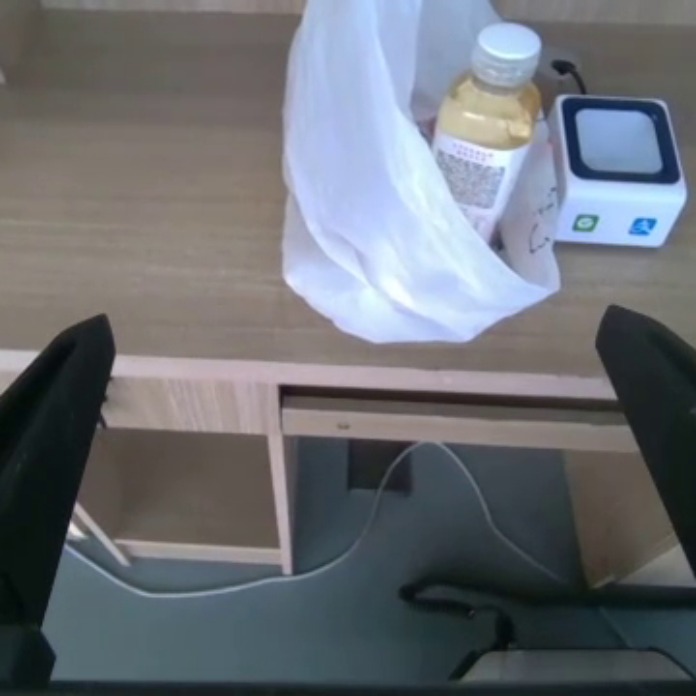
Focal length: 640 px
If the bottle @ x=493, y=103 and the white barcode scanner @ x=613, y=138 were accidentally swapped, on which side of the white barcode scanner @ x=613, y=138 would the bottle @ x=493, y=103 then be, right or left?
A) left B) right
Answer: B
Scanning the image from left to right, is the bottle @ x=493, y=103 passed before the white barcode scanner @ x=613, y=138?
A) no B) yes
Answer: B
